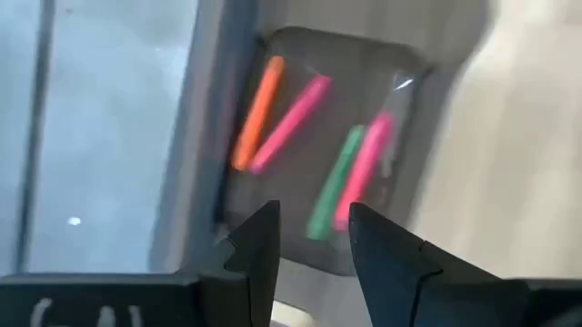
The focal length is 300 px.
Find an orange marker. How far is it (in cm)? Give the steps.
Position in the image: (247, 143)
Edges: (238, 169), (277, 56)
Span in pixels = sqrt((277 - 238)^2 + (169 - 56)^2) = 120 px
Real span ≈ 8.7 cm
Depth = focal length * real span / span in pixels = 300 * 8.7 / 120 = 21.8 cm
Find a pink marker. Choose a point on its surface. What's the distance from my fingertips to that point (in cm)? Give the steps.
Where the fingertips would meet: pixel (320, 217), depth ≈ 11.0 cm
Pink marker: pixel (312, 94), depth ≈ 21.2 cm
Forward = object depth - fingertip depth = 21.2 - 11.0 = 10.2 cm
Right of the fingertips ≈ 0.4 cm
Down from the fingertips ≈ -7.1 cm
Distance = sqrt(forward^2 + right^2 + down^2) = sqrt(10.2^2 + 0.4^2 + (-7.1)^2) = 12.4 cm
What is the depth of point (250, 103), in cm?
22.0
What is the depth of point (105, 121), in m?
0.256
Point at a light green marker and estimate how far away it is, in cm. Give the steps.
Position in the image: (322, 217)
Edges: (314, 239), (357, 125)
Span in pixels = sqrt((357 - 314)^2 + (239 - 125)^2) = 122 px
Real span ≈ 8.9 cm
Depth = focal length * real span / span in pixels = 300 * 8.9 / 122 = 21.9 cm
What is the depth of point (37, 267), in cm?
28.6
